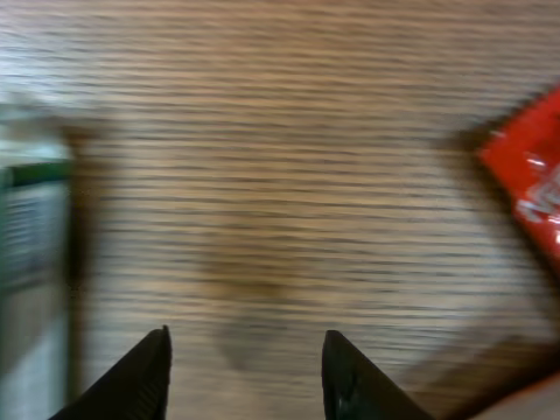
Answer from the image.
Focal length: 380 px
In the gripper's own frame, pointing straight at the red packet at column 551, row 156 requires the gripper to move up.
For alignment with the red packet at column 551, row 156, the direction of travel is right.
